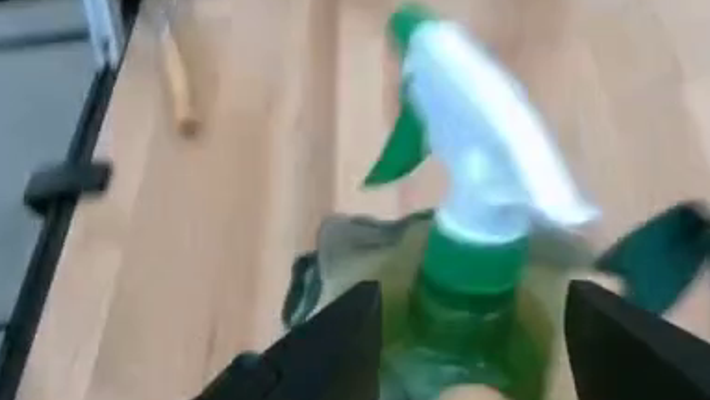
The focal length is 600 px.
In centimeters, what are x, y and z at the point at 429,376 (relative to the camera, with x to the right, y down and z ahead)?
(2.2, 5.3, 17.6)

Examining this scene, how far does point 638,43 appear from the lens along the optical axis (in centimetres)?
41.7

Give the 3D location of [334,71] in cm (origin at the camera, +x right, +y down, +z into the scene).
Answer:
(-1.5, -10.0, 46.4)

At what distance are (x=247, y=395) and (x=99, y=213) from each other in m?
0.40

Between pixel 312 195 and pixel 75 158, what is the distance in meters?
0.19

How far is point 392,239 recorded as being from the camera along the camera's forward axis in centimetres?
19.7

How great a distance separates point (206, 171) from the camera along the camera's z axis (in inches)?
16.99

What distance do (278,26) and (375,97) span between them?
127mm

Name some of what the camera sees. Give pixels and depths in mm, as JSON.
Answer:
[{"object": "bottle", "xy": [477, 182], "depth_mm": 168}]

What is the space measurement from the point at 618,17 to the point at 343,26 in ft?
0.71

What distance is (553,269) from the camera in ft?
0.60

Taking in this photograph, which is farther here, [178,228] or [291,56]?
[291,56]

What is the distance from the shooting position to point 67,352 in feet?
1.22

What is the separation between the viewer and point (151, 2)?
0.57 m

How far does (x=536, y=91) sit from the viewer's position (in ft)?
1.35

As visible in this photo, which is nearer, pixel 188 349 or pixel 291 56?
pixel 188 349

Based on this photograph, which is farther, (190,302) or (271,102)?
(271,102)

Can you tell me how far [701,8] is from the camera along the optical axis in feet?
1.39
